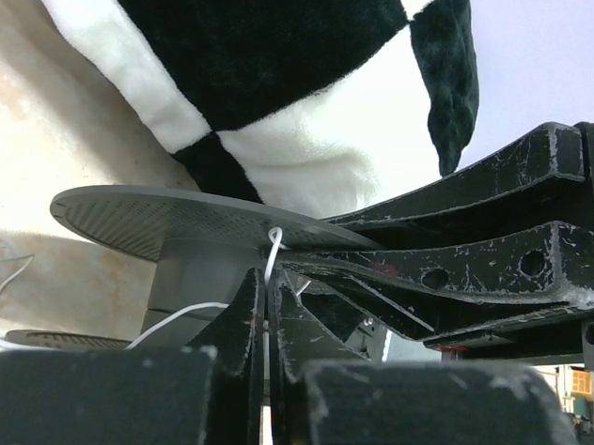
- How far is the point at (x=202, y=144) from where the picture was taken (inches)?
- 10.7 inches
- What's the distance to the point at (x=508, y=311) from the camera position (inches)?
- 5.5 inches
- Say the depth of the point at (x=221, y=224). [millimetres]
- 172 millimetres
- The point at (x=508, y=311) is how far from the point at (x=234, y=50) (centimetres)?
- 18.0 centimetres
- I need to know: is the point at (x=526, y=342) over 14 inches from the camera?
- no
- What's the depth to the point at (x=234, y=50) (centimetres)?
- 21.9 centimetres
